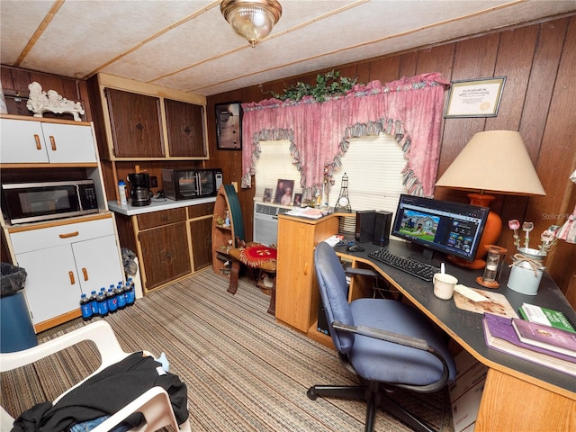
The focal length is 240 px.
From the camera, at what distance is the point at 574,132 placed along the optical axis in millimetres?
1375

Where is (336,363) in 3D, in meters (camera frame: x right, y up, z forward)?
(0.36, -1.09, 1.77)

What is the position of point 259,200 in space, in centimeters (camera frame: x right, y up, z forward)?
(-35, 19, 292)

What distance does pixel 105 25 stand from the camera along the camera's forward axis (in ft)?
4.83

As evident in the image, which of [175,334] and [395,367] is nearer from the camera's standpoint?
[395,367]

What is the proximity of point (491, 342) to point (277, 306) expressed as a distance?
1.55m

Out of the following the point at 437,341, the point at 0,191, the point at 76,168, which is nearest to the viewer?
the point at 437,341

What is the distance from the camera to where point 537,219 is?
4.97 feet

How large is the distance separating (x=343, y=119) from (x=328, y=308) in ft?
5.49

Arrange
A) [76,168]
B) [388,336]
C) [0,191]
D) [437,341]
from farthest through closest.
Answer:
[76,168], [0,191], [437,341], [388,336]

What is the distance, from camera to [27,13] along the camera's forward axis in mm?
1336

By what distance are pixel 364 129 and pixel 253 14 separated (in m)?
1.27

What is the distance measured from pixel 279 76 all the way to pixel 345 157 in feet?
3.53

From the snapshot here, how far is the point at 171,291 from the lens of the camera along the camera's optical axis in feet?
8.89

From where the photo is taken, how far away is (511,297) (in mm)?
1191

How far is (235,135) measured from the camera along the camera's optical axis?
9.82ft

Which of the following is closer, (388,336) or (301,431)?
(388,336)

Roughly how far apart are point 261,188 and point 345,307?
203cm

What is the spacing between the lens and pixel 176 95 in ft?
9.60

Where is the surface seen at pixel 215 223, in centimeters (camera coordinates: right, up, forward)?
(-92, -10, 304)

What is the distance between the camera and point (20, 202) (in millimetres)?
1877

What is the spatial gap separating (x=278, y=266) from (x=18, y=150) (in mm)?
2213

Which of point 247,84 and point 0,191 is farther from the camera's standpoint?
point 247,84
